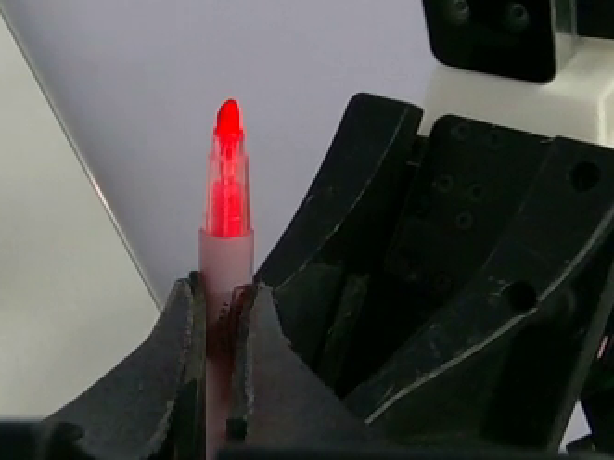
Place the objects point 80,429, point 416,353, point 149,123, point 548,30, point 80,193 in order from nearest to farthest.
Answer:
point 80,429
point 416,353
point 548,30
point 80,193
point 149,123

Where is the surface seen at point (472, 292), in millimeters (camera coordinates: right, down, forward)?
(37, 14, 166)

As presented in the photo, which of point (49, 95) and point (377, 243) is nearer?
point (377, 243)

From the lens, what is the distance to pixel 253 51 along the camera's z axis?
2.280ft

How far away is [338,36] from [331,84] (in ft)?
0.147

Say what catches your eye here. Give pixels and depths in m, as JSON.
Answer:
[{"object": "red pen", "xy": [225, 201], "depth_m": 0.139}]

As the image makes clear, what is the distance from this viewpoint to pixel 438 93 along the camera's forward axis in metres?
0.224

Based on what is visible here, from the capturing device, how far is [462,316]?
6.38 inches

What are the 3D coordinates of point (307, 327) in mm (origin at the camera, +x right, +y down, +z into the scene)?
(0, 25, 191)

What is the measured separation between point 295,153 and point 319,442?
2.100ft

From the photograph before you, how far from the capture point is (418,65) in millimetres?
664

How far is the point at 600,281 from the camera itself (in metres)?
0.172

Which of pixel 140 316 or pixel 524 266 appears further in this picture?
pixel 140 316

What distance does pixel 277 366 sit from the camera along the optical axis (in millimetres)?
98

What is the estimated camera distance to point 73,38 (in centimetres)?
73.4

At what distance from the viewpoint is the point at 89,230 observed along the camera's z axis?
0.661m

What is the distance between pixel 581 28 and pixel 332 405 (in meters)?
0.155

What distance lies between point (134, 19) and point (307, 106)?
0.647 ft
